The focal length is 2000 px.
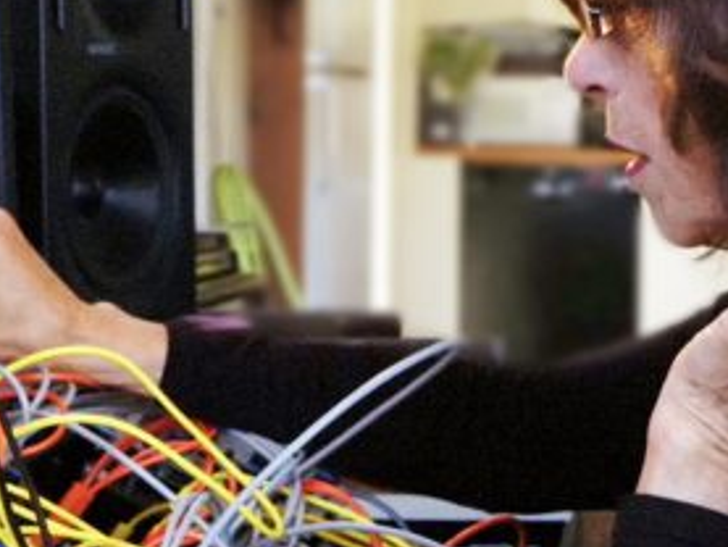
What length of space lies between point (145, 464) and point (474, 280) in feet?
18.9

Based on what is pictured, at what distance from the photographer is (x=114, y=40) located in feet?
4.83

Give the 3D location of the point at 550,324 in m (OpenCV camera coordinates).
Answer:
(0.63, 0.17, 6.77)

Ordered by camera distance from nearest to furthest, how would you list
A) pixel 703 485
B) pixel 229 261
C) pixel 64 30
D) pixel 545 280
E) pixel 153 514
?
pixel 703 485 < pixel 153 514 < pixel 64 30 < pixel 229 261 < pixel 545 280

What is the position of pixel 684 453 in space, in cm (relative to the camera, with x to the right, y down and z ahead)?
(15, 8, 91)

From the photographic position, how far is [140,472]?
3.35 feet

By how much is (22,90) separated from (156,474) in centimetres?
40

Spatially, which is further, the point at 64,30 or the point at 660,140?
the point at 64,30

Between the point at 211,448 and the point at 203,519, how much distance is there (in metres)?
0.04

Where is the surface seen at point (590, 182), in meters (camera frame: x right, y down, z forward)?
(0.75, -0.30, 6.59)

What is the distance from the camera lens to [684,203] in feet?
3.25

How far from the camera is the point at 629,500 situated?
0.90 meters

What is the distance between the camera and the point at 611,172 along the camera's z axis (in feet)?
21.2

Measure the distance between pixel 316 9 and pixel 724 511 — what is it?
201 inches

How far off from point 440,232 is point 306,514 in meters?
5.78

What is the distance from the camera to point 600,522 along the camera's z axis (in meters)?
1.30

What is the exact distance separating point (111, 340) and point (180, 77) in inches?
14.7

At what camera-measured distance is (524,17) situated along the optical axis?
7426 millimetres

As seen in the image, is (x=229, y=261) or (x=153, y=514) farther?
(x=229, y=261)

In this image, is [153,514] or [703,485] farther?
[153,514]

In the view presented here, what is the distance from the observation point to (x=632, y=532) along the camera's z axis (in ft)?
2.91

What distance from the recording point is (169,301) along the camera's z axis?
150 centimetres

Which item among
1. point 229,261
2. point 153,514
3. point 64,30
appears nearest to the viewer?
point 153,514
